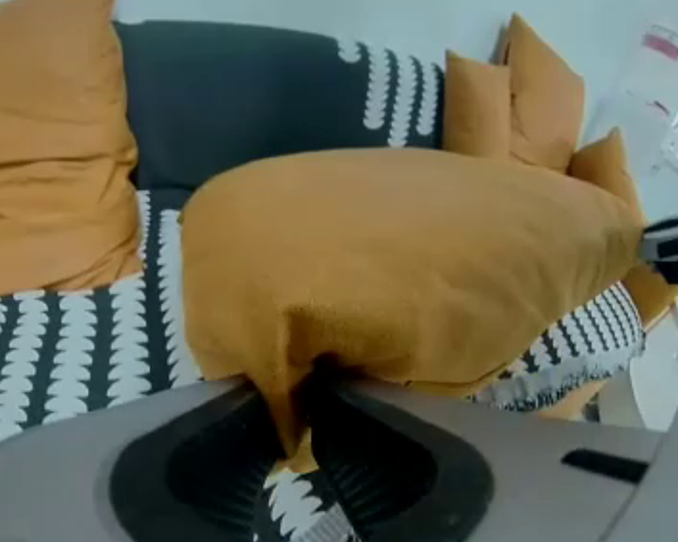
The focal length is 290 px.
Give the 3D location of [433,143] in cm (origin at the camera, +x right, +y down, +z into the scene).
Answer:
(22.0, -28.0, 61.6)

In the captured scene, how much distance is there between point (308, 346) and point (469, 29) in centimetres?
80.1

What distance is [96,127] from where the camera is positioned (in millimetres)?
273

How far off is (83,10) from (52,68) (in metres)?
0.095

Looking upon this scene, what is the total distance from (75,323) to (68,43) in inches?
14.42

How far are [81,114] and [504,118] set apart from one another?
0.777 metres

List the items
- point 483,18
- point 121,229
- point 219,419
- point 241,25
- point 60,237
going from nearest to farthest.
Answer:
point 219,419 → point 60,237 → point 121,229 → point 241,25 → point 483,18

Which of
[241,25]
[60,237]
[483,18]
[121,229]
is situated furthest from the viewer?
[483,18]

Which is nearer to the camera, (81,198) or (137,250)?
(81,198)

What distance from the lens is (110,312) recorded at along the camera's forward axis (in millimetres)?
269

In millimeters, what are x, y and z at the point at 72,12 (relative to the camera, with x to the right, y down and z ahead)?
(-340, -336, 190)

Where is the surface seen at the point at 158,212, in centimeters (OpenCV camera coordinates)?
(-28.5, -8.8, 39.8)

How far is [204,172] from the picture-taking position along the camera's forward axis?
0.447 meters

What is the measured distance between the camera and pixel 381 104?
52.5 cm

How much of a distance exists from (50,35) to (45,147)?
0.156 meters

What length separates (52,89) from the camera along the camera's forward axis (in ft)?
0.704

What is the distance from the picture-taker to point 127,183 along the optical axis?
1.091 feet

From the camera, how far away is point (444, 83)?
0.553 meters

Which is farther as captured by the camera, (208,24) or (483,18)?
(483,18)

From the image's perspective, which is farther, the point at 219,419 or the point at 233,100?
the point at 233,100

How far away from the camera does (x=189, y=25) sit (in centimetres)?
32.5

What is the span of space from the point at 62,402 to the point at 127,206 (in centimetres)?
25.9

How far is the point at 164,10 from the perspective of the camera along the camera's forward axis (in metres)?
0.308
